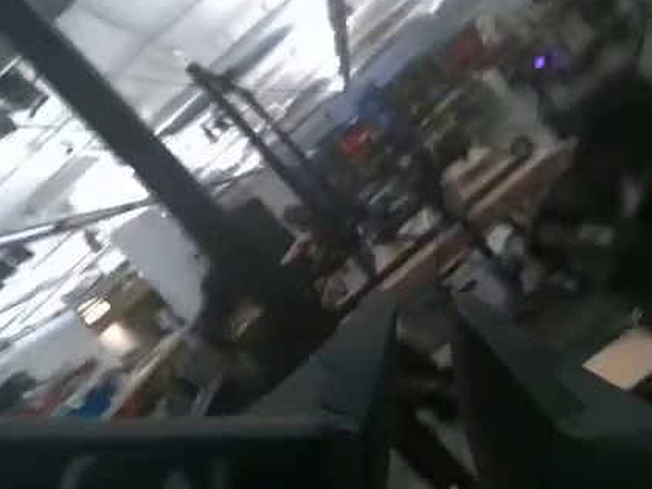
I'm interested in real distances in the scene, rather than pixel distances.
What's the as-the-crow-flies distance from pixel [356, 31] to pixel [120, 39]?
roughly 1.92 m
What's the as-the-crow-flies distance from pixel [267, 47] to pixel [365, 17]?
roughly 0.88 m
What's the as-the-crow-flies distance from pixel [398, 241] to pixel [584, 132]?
roughly 1.63 m
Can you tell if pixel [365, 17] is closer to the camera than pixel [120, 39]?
No
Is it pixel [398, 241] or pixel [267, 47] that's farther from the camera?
Pixel [267, 47] lies farther out.
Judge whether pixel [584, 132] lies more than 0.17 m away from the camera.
Yes
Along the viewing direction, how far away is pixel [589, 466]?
About 0.05 m from the camera.
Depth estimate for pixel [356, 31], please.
It's roughly 4.23 m from the lens.
